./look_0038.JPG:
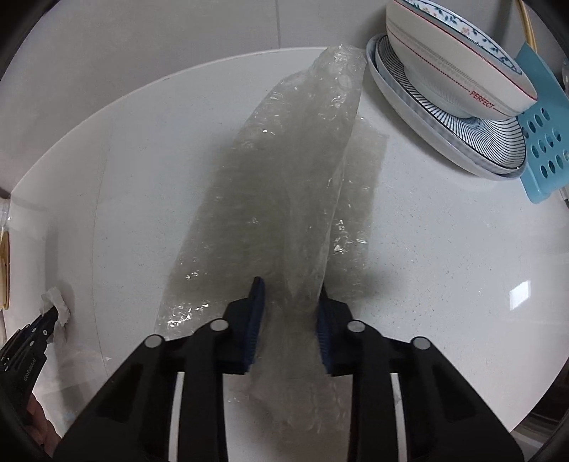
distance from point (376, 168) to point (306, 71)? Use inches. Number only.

5

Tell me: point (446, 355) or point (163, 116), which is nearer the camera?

point (446, 355)

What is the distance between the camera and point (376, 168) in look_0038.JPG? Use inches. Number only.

6

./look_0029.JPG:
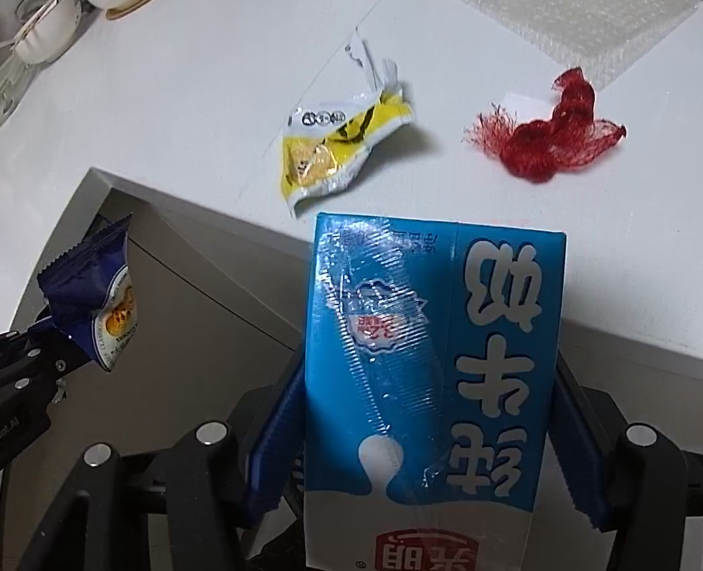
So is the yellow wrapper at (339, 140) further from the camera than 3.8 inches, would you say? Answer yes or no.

yes

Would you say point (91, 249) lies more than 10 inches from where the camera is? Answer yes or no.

no

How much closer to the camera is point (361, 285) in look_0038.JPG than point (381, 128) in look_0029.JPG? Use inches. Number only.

3

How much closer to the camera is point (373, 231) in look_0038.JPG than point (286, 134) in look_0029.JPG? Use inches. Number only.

5

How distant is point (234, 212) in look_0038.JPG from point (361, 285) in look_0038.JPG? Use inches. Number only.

4

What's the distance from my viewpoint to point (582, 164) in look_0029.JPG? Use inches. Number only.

8

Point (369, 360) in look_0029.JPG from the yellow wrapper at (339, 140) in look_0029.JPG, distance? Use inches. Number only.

6

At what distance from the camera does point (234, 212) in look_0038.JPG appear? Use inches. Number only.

5

